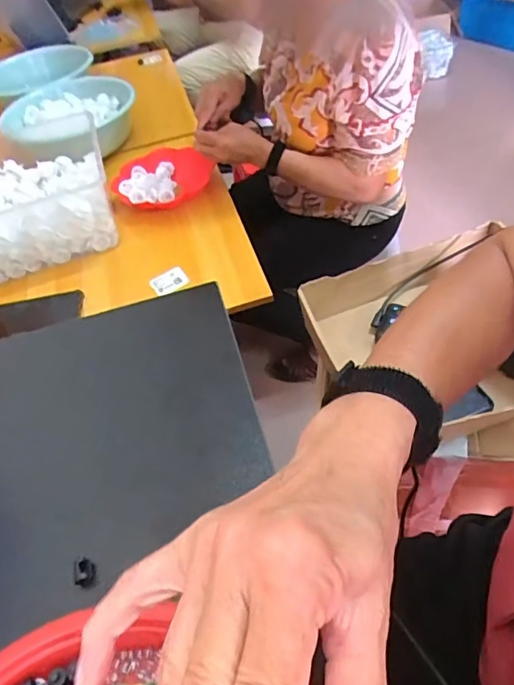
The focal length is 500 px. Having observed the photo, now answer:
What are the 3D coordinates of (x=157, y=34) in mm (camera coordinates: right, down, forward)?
(-366, -1139, 1830)

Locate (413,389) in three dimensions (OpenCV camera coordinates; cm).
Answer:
(7.9, 2.4, 24.9)

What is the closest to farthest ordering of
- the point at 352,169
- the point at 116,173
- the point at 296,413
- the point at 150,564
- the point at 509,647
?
the point at 150,564, the point at 509,647, the point at 352,169, the point at 116,173, the point at 296,413

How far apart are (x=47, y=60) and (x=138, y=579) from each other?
1.527m

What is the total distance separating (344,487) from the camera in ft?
0.642

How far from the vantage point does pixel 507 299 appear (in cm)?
29.9

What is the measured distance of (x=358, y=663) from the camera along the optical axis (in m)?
0.167

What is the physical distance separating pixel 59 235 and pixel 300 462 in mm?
786

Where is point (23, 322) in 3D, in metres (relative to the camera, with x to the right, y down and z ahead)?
(-0.387, -0.033, 0.848)

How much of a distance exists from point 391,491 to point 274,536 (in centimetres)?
6.9

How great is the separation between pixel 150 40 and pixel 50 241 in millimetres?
1347

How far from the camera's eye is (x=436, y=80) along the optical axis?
226.8 centimetres

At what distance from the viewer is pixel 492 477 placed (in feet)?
2.082

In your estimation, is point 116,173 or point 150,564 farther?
point 116,173

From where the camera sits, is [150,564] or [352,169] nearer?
[150,564]

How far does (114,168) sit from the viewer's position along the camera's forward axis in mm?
1055

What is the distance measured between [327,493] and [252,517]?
31mm

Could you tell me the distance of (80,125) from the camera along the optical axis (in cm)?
99.8

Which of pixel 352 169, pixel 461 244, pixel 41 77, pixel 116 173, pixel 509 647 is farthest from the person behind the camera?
pixel 41 77

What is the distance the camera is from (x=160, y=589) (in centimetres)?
19.5

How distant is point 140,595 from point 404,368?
158mm

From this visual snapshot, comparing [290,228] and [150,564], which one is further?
[290,228]

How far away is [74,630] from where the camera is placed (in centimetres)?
27.5
